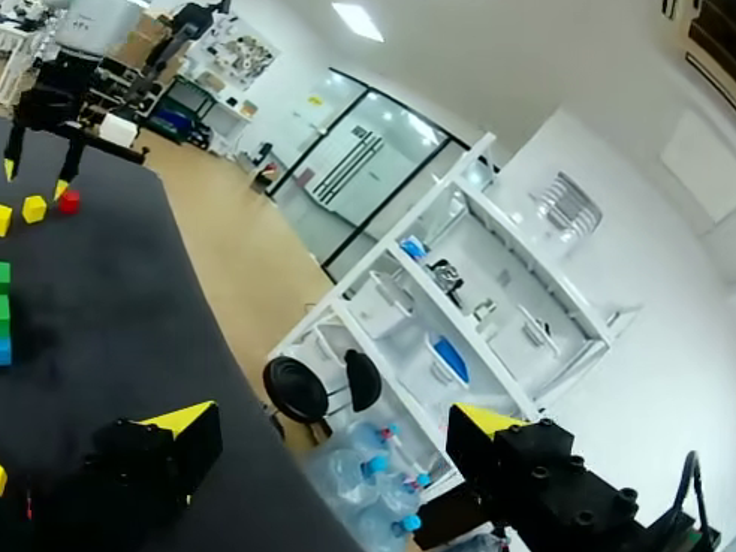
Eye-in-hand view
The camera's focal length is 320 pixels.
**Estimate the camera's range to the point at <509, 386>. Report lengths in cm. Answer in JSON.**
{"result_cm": 121.3}

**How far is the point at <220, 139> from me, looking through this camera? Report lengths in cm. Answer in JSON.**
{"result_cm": 398.5}

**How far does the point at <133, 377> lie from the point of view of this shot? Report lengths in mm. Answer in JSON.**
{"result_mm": 290}

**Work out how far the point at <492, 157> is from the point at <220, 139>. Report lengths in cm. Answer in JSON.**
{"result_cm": 368.9}

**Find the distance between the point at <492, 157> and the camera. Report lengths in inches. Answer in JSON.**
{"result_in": 126.3}

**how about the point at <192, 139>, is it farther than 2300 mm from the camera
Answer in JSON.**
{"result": true}

